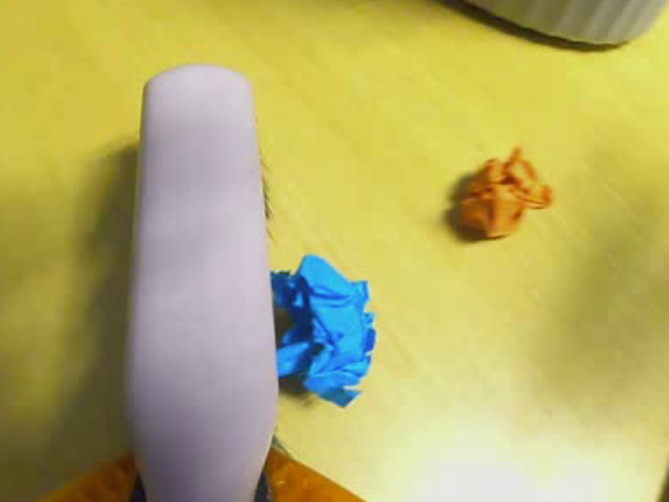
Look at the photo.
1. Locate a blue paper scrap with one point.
(324, 326)
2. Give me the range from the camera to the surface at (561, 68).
about 27 centimeters
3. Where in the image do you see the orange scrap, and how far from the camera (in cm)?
(502, 194), 20 centimeters
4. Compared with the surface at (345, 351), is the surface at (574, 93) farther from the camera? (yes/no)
yes
